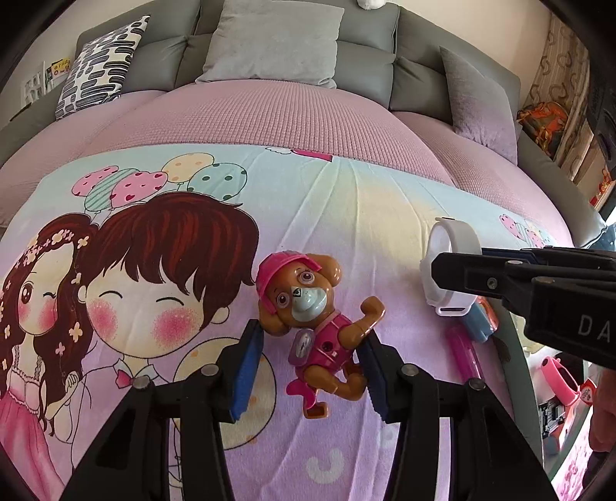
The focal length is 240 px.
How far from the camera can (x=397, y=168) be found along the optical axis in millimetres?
333

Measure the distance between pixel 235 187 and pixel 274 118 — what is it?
0.712 ft

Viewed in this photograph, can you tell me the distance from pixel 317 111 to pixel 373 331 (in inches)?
16.60

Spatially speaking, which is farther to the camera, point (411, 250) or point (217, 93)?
point (217, 93)

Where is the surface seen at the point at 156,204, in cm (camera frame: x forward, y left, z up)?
(17.0, 13.0, 5.2)

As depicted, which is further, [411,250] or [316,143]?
[316,143]

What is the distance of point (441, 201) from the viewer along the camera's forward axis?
25.5cm

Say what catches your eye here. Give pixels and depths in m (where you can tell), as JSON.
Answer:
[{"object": "cartoon blanket", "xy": [365, 200], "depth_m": 0.220}, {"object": "patterned pillow", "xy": [100, 65]}, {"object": "pink watch", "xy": [562, 381]}, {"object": "pink cap", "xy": [282, 264], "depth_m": 0.107}]

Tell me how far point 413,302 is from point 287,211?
4.81 inches

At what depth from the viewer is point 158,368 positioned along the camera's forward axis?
0.348ft

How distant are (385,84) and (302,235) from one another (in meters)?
0.829

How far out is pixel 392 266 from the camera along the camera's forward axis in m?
0.177

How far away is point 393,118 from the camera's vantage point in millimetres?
518

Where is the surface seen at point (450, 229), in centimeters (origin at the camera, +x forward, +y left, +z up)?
(11.9, -8.4, 2.1)

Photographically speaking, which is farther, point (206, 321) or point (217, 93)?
point (217, 93)

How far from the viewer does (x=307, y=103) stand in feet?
1.320

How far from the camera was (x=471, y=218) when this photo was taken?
0.251m

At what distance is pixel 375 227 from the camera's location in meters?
0.199
